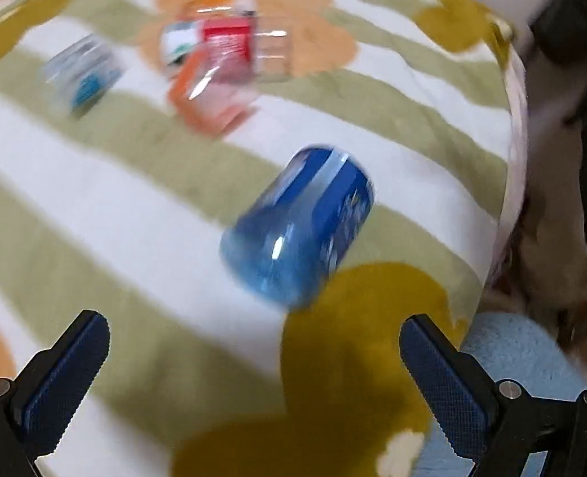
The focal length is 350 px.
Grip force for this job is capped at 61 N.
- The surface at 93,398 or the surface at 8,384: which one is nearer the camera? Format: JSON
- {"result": "surface at 8,384"}
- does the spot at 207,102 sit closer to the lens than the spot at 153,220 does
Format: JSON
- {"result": false}
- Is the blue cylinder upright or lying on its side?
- It's lying on its side on the striped cloth.
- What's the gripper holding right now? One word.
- Nothing
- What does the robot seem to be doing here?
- Possibly reaching to pick up small items
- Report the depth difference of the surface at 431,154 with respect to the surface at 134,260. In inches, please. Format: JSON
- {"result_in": 2.5}
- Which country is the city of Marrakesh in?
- Marrakesh is in Morocco.
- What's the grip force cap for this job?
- The grip force is capped at 61 N.
